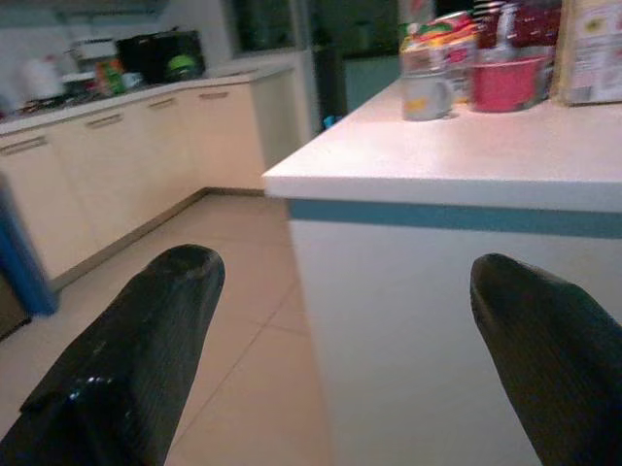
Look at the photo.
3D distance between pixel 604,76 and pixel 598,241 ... 13 inches.
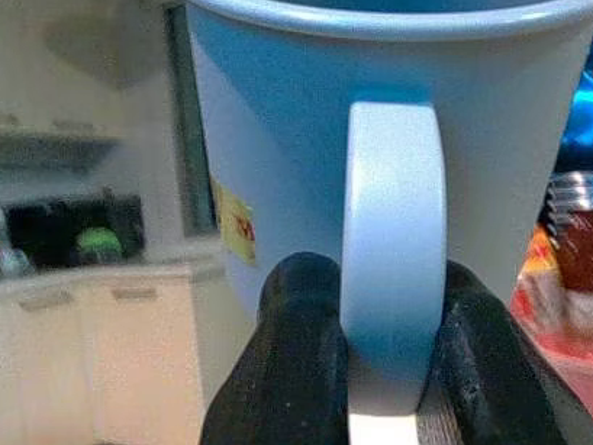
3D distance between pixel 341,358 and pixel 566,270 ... 16 inches.
